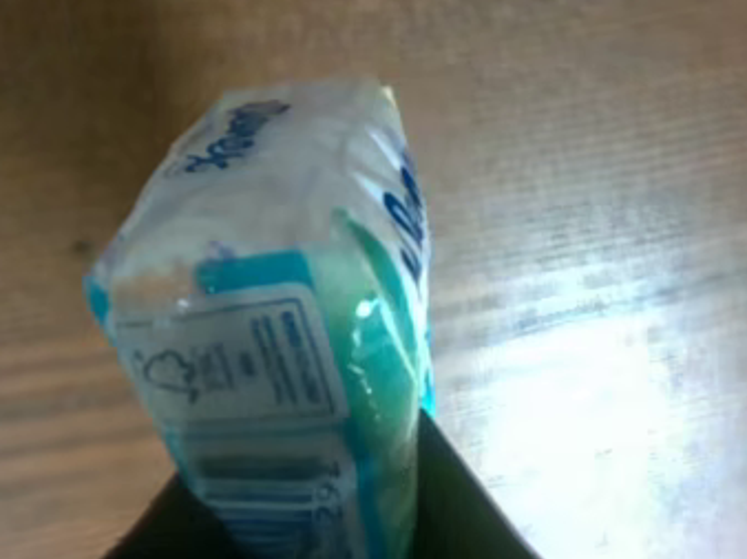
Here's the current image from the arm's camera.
Prompt: With depth held fixed, what translation aligns the gripper with the packet at (257,279)? Reply in plain English.
Response: I'd say 5 millimeters left and 40 millimeters up.

